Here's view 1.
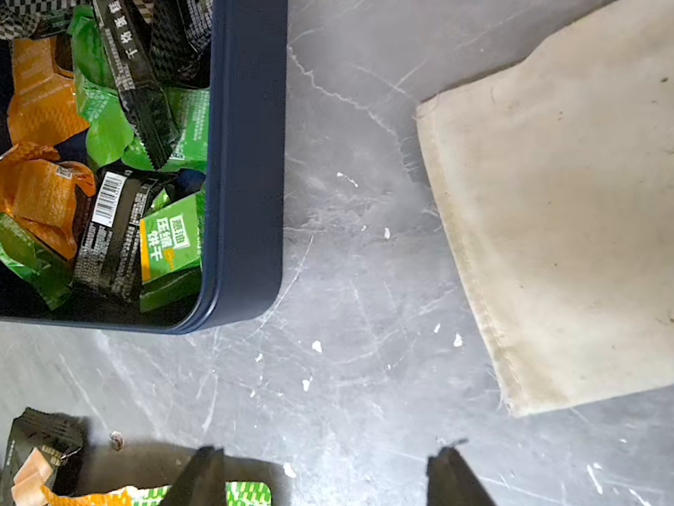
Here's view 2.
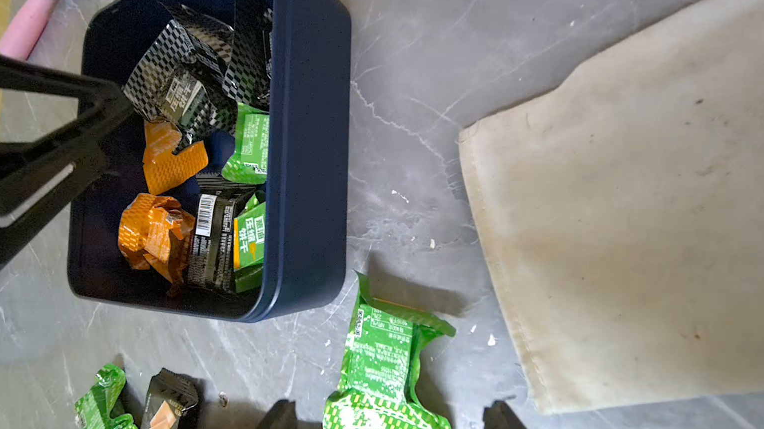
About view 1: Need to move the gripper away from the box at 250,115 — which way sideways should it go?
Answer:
right
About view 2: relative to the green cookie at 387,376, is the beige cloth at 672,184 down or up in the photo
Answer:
up
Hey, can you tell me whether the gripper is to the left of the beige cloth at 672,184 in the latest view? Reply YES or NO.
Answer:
YES
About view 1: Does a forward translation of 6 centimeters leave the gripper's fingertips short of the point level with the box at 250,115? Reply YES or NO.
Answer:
YES
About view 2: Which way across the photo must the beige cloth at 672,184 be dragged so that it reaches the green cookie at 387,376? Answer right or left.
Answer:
left
